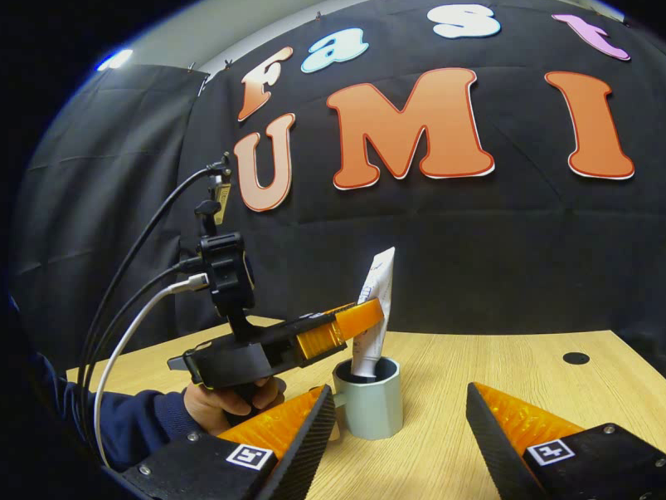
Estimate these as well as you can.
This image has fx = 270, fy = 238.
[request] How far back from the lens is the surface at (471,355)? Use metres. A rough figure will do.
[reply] 0.39 metres
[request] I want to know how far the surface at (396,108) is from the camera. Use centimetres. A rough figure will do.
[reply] 50 centimetres
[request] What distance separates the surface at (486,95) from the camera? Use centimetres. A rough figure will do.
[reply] 38 centimetres
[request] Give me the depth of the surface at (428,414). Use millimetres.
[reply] 248 millimetres
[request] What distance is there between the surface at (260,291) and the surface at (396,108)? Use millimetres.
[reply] 743 millimetres
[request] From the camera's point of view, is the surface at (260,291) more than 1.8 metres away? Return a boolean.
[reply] false
